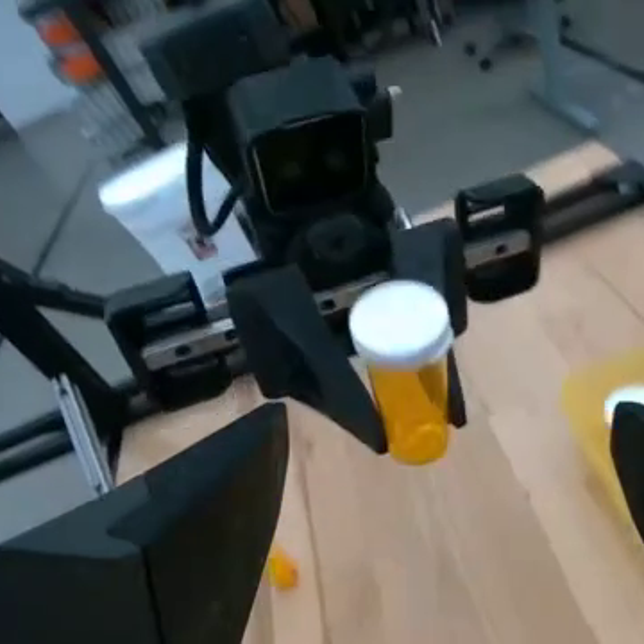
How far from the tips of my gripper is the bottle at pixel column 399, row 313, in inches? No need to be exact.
2 in.
